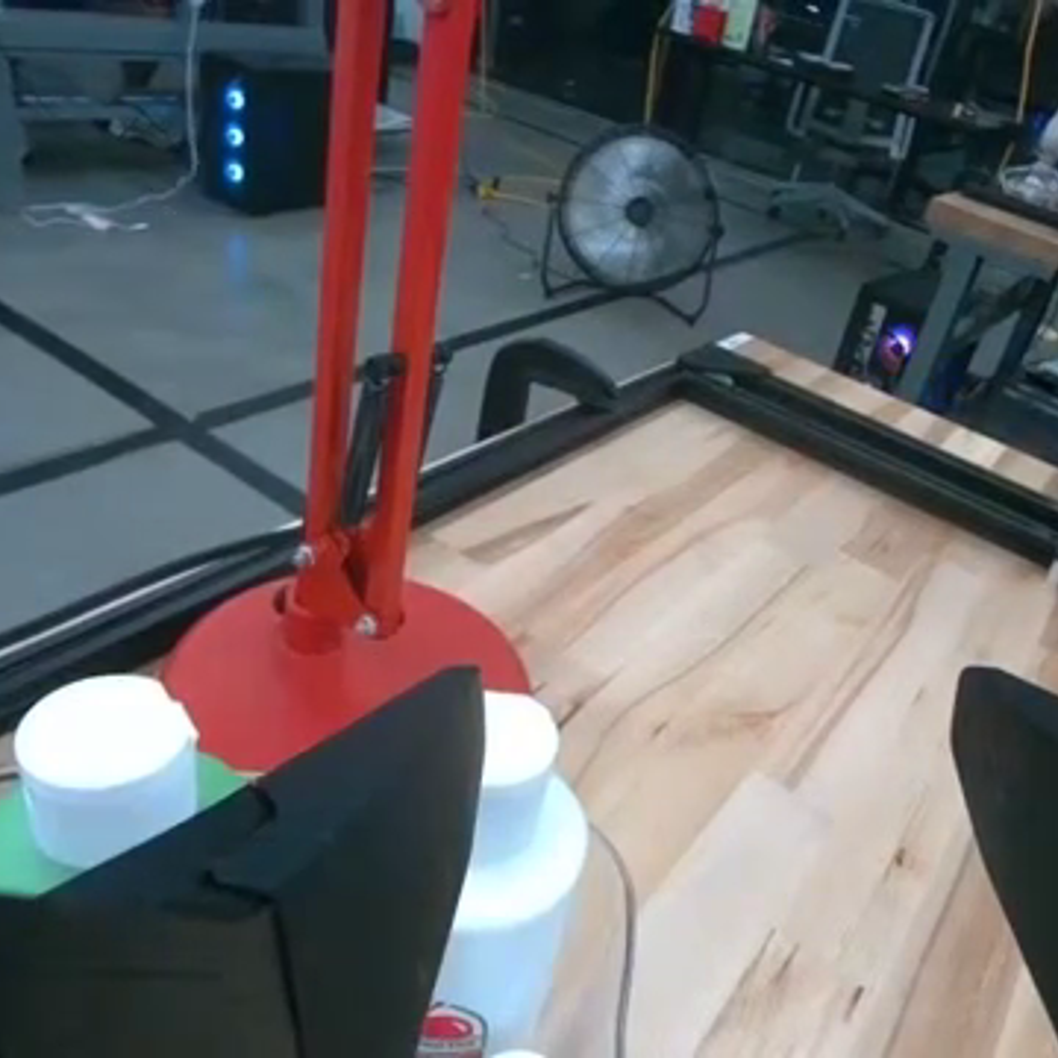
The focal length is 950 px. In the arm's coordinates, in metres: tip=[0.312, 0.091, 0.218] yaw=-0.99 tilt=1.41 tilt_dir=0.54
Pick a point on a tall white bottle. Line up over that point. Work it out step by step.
Tall white bottle: at (533, 824)
Spot straight below the gripper: below the image
Error right in the image ≈ -0.017 m
Error up in the image ≈ 0.049 m
Image right, in the arm's axes = (cos(yaw), sin(yaw)) = (cos(-0.99), sin(-0.99)) = (0.549, -0.836)
Image up, in the arm's axes = (-sin(yaw), cos(yaw)) = (0.836, 0.549)
Move = error right × image right + error up × image up = -0.017 × (0.549, -0.836) + 0.049 × (0.836, 0.549) = (0.032, 0.041) m
Goal = tip + move = (0.312, 0.091) + (0.032, 0.041) = (0.344, 0.132) m
Length of the move = √(0.032² + 0.041²) = 0.052 m
Lined up to begin with (within 0.02 m)? 0.052 ≥ 0.02, so no
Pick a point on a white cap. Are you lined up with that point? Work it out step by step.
White cap: at (107, 733)
Spot straight below the gripper: below the image
Error right in the image ≈ -0.093 m
Error up in the image ≈ 0.039 m
Image right, in the arm's axes = (cos(yaw), sin(yaw)) = (cos(-0.99), sin(-0.99)) = (0.549, -0.836)
Image up, in the arm's axes = (-sin(yaw), cos(yaw)) = (0.836, 0.549)
Move = error right × image right + error up × image up = -0.093 × (0.549, -0.836) + 0.039 × (0.836, 0.549) = (-0.018, 0.099) m
Goal = tip + move = (0.312, 0.091) + (-0.018, 0.099) = (0.294, 0.190) m
Length of the move = √((-0.018)² + 0.099²) = 0.101 m
Lined up (within 0.02 m)? 0.101 ≥ 0.02, so no
